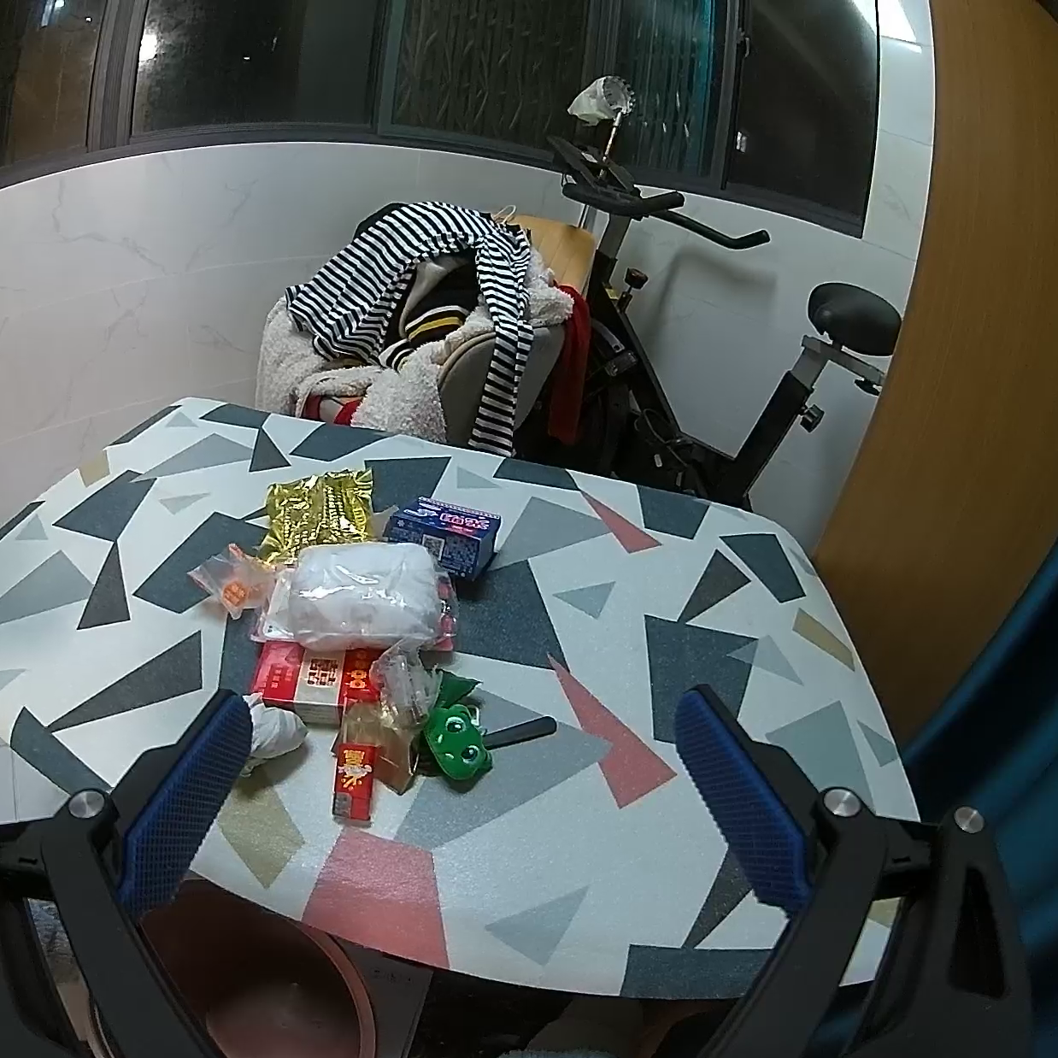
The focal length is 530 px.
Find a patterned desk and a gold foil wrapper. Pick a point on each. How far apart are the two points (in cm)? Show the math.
Patterned desk: pixel (679, 649), depth ~ 42.9 cm
Gold foil wrapper: pixel (319, 514), depth ~ 50.2 cm
Gap across the image ~ 35.2 cm
Depth gap = 50.2 - 42.9 = 7.3 cm
Total distance = sqrt(gap across the image**2 + depth gap**2) = sqrt(35.2**2 + 7.3**2) = 35.9 cm
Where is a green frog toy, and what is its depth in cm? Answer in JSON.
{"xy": [455, 739], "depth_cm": 31.0}
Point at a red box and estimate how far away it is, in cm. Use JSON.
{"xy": [312, 678], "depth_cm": 34.2}
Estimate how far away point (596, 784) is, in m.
0.317
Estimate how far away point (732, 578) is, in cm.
52.4
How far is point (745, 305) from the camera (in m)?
1.096
